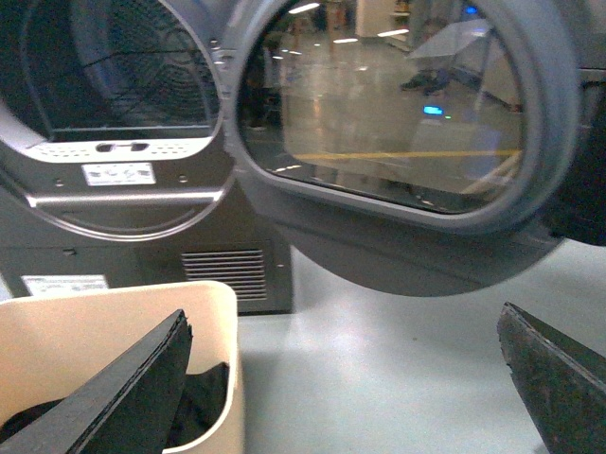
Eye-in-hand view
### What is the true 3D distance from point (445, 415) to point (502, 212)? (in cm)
about 43.9 cm

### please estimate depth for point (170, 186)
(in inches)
about 27.3 in

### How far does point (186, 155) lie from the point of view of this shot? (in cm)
about 66.7 cm

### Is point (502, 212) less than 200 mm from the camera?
no

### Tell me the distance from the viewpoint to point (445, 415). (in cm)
about 63.2 cm

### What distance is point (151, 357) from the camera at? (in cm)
about 7.9 cm

